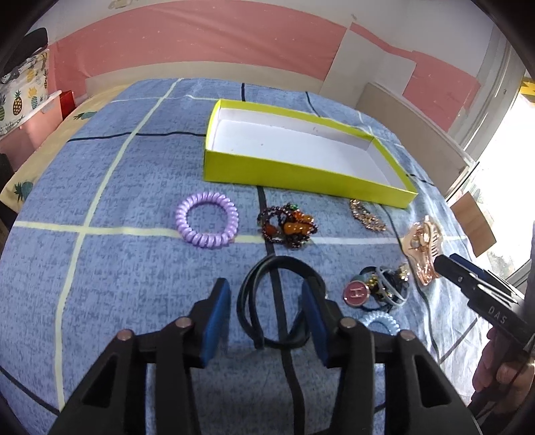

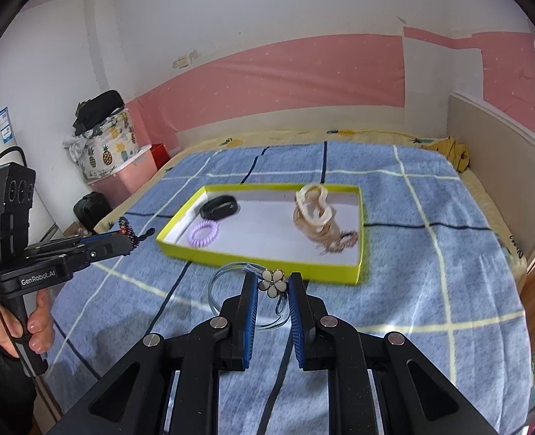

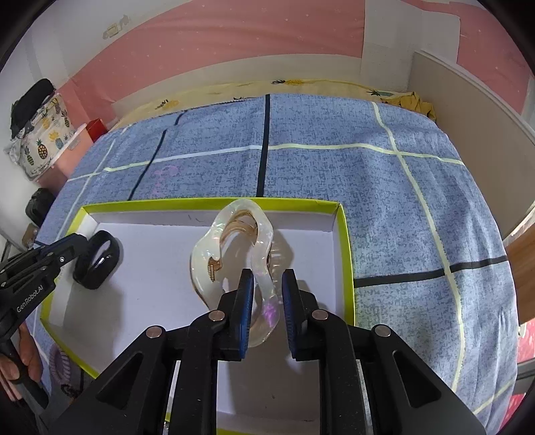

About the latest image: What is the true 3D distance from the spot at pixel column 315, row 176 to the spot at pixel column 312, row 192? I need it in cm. 2.2
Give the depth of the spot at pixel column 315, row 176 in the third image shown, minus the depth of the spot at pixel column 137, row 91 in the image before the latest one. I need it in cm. -130.3
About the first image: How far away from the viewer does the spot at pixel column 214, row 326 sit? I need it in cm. 8.1
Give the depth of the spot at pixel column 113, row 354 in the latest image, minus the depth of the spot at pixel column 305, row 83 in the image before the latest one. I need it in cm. -104.5
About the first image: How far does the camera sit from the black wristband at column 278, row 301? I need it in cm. 13.4
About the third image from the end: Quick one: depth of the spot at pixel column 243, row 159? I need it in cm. 16.8
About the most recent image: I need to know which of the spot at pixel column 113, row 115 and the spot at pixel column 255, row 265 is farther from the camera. spot at pixel column 113, row 115
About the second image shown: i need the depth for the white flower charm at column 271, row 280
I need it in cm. 12.1
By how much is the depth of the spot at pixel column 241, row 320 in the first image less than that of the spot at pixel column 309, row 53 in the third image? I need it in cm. 67.3
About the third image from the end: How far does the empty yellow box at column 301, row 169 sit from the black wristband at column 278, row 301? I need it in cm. 11.7
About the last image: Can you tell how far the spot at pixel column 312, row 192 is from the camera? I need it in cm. 18.3
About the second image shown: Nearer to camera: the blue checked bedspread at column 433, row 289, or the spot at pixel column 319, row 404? spot at pixel column 319, row 404
